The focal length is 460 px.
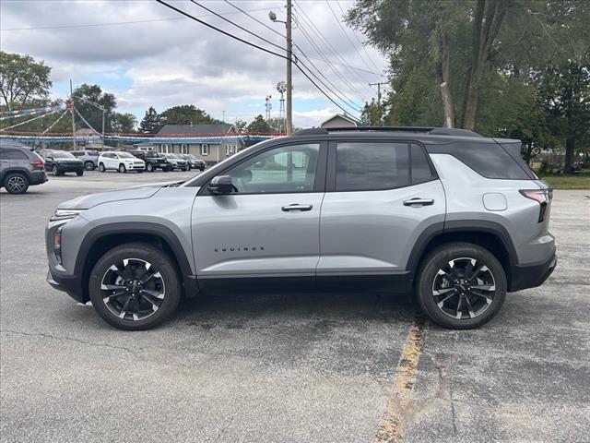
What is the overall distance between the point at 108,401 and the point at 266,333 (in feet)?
4.86

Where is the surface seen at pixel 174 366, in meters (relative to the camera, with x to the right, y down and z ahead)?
(-0.94, 1.13, 3.56)

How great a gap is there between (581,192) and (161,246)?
1952 cm

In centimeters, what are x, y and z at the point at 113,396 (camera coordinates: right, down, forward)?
(-125, 120, 315)

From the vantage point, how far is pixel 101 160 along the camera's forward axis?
34.8 metres

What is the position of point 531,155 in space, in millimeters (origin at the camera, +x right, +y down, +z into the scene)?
(17915, -4994, 34625)

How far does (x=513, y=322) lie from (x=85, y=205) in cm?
414

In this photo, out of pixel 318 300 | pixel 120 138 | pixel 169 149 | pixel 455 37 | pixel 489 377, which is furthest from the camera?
pixel 169 149

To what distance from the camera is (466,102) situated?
60.7 feet

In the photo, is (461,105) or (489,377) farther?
(461,105)

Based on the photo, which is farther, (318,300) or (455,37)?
(455,37)

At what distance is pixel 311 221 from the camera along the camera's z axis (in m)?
3.97

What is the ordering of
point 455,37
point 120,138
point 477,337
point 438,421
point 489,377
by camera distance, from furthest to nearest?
point 120,138 > point 455,37 > point 477,337 > point 489,377 > point 438,421

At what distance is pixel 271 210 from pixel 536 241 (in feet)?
7.83

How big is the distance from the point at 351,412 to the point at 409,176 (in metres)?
2.12

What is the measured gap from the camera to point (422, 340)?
3977 mm

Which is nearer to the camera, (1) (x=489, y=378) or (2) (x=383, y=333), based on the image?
(1) (x=489, y=378)

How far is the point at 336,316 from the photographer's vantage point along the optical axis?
4.55 meters

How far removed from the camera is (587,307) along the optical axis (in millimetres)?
4688

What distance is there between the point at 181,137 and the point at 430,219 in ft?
197

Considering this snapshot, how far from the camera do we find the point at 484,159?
4176 millimetres

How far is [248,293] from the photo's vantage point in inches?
163

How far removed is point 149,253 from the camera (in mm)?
4094
